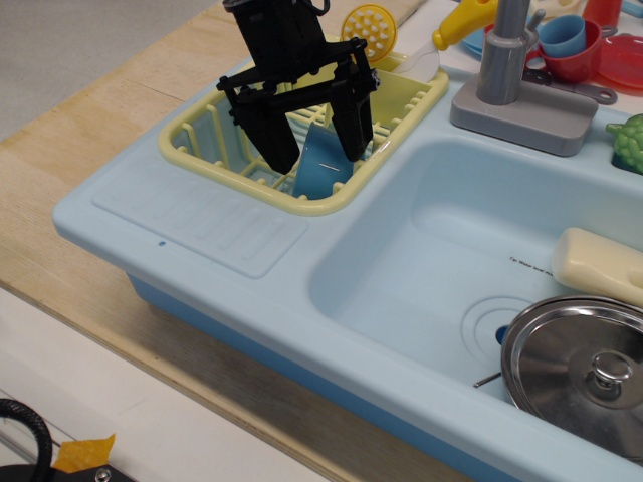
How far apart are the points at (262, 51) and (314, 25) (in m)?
0.042
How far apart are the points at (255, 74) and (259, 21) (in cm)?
3.6
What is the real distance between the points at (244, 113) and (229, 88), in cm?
2.2
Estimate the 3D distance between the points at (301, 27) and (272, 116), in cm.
6.3
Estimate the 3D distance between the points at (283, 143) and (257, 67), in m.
0.060
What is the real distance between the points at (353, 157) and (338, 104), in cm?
3.5
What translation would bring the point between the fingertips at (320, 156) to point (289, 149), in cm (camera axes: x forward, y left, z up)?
1.6, 2.1, 0.7
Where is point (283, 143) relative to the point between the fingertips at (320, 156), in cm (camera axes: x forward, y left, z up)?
1.0, 2.5, 1.0
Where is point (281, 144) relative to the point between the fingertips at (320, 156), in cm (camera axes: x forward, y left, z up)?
0.8, 2.6, 0.9
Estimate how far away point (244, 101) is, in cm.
38.5
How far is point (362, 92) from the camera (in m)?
0.355
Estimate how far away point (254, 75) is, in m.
0.371
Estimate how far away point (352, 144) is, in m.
0.369
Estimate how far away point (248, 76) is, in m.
0.375
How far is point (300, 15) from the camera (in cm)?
36.1
